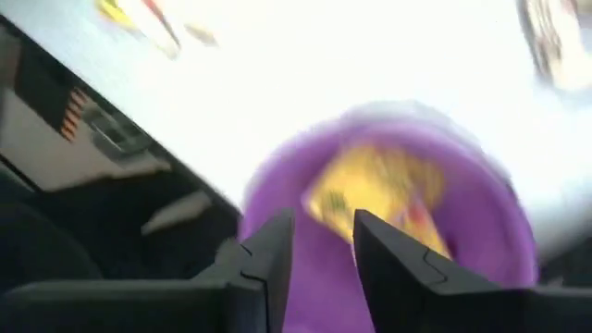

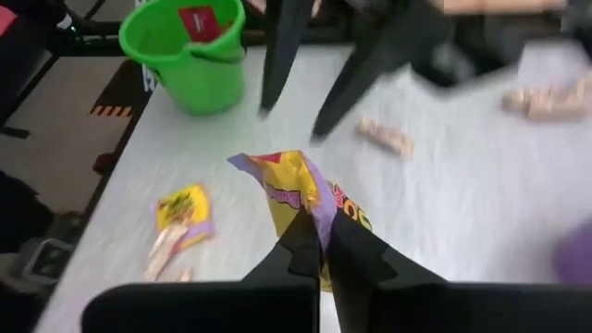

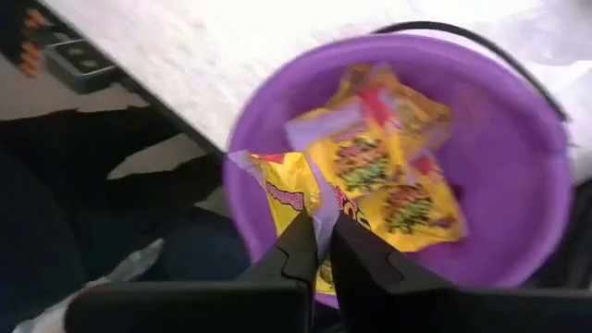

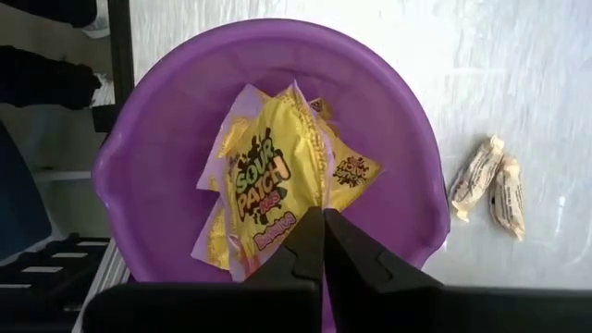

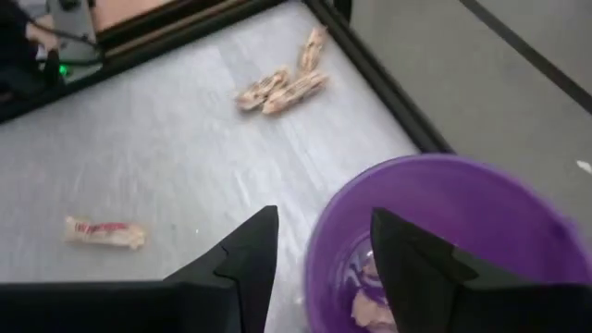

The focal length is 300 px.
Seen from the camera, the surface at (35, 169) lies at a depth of 34.5 centimetres.
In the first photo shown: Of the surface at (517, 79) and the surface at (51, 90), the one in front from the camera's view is the surface at (517, 79).
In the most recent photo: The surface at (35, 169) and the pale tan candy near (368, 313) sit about 39.4 centimetres from each other.
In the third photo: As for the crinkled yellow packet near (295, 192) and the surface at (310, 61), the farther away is the surface at (310, 61).
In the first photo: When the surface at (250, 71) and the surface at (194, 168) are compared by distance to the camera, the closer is the surface at (250, 71).
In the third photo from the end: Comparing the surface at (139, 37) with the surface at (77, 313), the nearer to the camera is the surface at (77, 313).
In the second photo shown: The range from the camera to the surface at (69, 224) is 38.4 centimetres.
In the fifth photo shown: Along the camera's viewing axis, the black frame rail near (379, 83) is 33.6 centimetres out.
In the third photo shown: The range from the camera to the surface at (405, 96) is 20.8 centimetres.
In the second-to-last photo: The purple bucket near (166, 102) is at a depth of 15.3 centimetres.
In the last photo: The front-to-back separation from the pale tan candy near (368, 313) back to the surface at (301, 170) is 6.2 centimetres.
